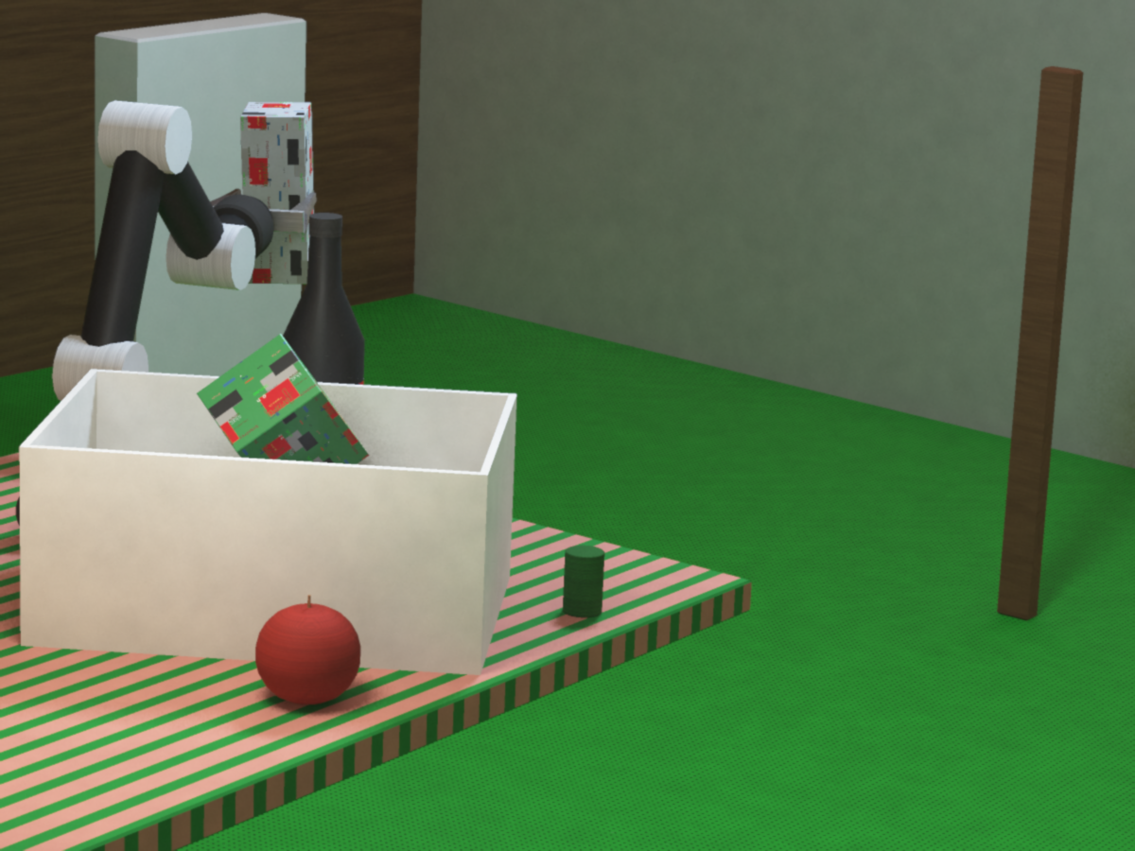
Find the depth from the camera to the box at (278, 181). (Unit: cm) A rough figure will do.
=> 340
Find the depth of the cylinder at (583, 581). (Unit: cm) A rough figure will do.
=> 265
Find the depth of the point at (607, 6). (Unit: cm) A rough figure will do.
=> 632
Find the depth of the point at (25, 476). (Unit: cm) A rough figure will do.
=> 249
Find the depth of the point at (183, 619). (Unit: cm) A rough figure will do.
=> 252
